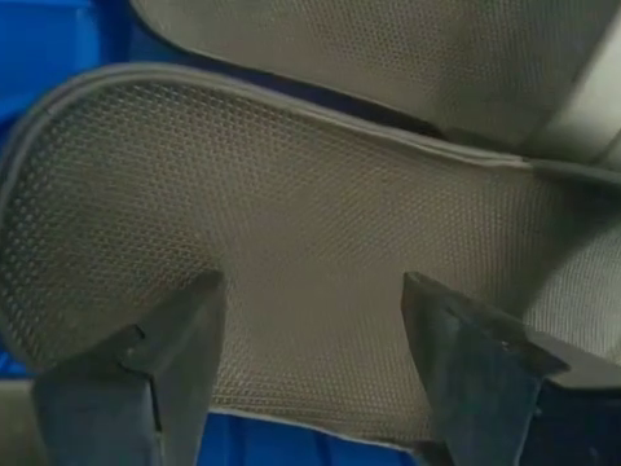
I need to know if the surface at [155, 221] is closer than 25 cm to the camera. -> yes
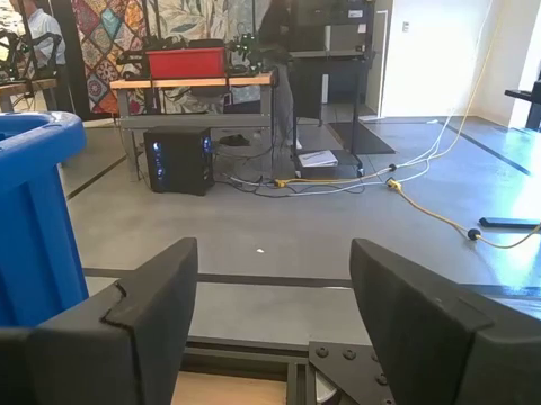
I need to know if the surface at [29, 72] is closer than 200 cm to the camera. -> no
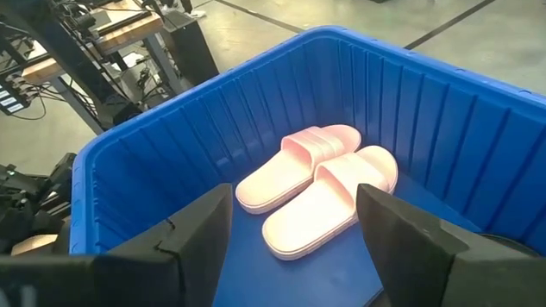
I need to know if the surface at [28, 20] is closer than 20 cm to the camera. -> no
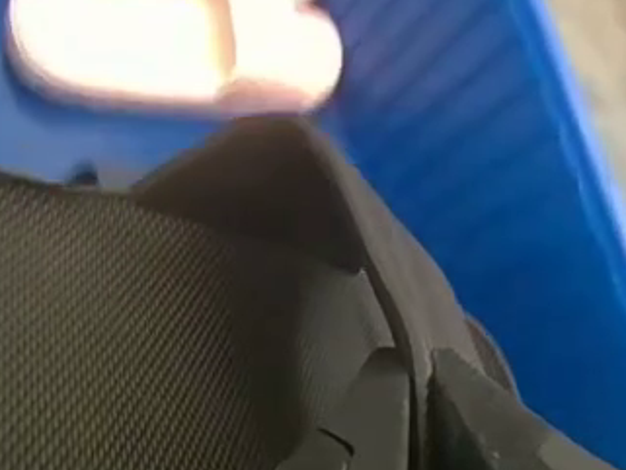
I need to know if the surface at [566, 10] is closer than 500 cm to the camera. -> yes
